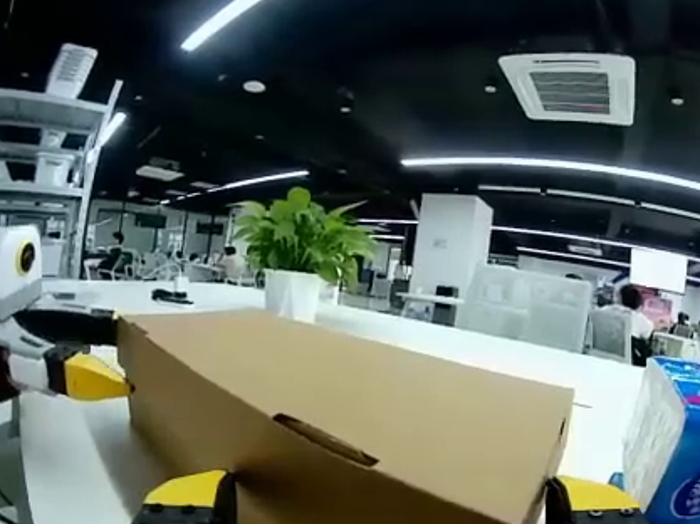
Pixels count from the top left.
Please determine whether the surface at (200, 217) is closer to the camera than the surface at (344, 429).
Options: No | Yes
No
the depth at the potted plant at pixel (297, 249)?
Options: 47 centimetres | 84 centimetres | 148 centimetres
84 centimetres
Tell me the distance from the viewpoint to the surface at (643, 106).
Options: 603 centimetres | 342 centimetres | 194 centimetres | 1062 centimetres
194 centimetres
